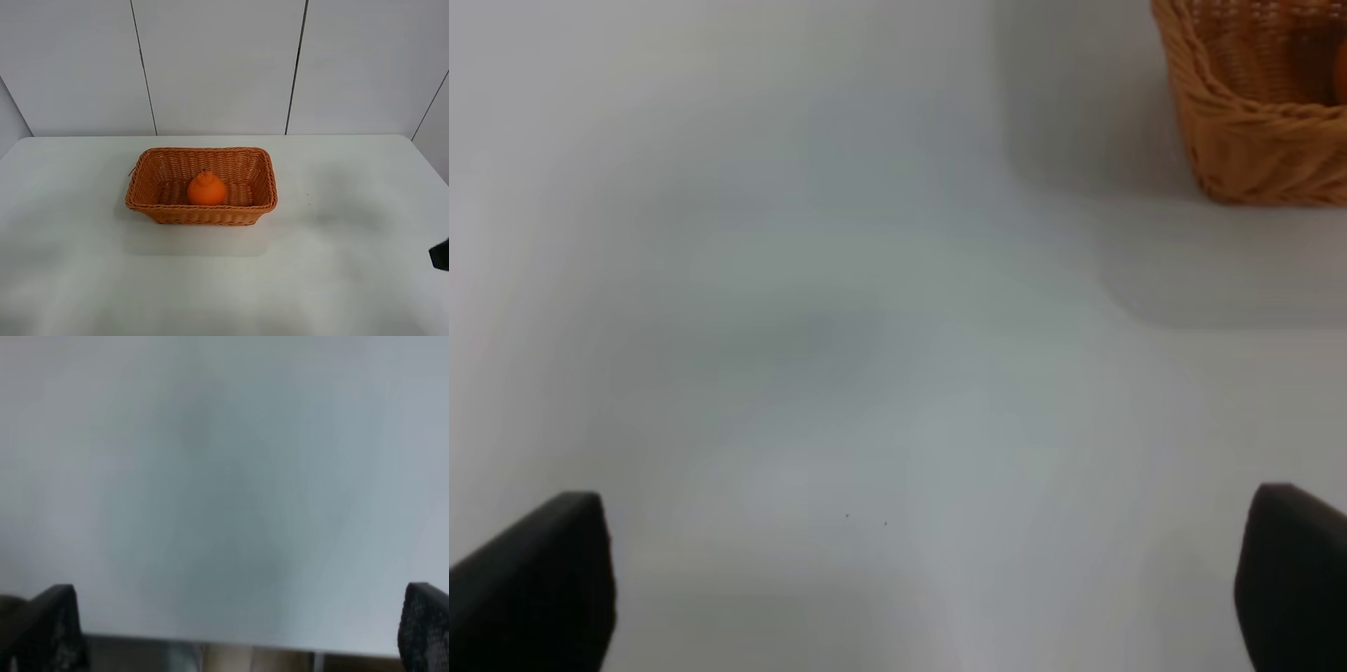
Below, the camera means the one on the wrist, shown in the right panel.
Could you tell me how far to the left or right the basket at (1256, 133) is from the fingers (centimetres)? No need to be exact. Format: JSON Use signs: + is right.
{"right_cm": 19}
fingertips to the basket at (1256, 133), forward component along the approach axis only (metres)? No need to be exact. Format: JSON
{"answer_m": 0.28}
